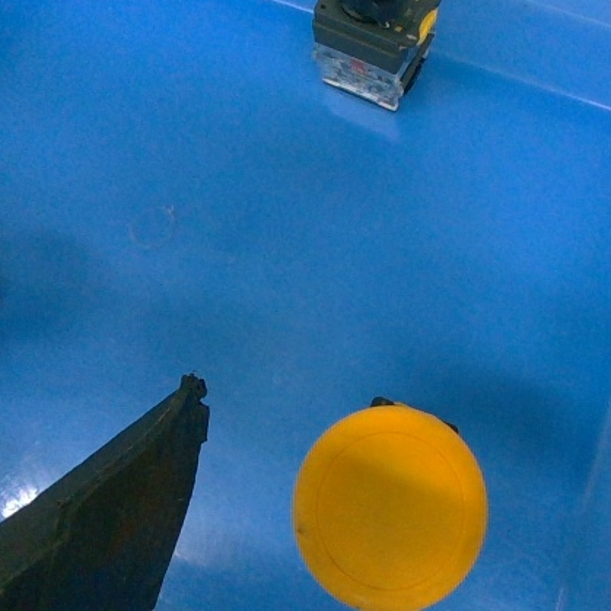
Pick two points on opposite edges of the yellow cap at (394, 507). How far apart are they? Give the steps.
True size ≈ 3.6 cm
Opposite edges: (295, 507), (486, 507)
Apparent size = 486 - 295 = 191 px
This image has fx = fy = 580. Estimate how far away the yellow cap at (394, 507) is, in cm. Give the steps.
Distance = focal length × true size / apparent size = 580 × 3.6 / 191 = 10.9 cm
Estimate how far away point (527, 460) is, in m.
0.183
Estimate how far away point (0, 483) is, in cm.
18.2
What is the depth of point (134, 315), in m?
0.198
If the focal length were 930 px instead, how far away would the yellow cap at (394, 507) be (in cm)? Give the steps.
Distance = focal length × true size / apparent size = 930 × 3.6 / 191 = 17.5 cm
